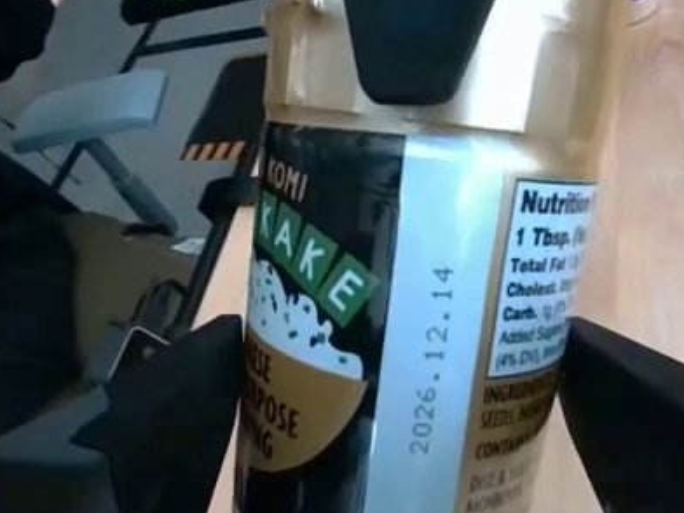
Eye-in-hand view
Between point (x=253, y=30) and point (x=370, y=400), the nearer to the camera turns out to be point (x=370, y=400).
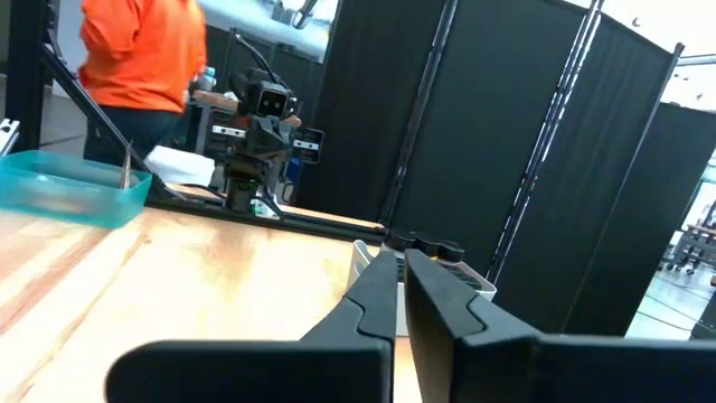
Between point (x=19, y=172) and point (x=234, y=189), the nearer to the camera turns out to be point (x=19, y=172).
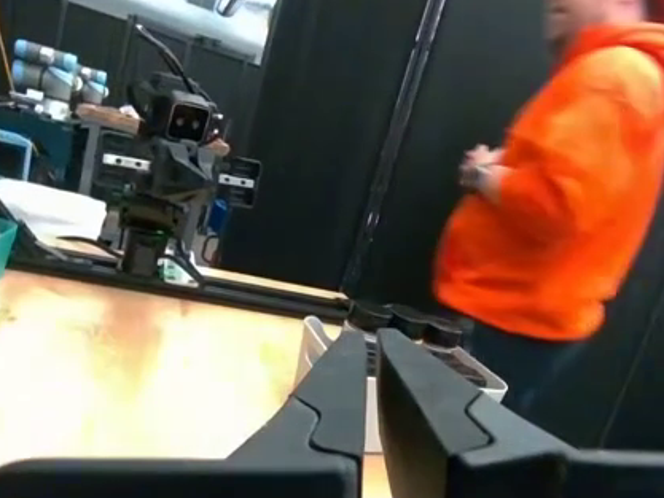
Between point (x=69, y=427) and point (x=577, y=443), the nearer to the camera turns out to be point (x=69, y=427).
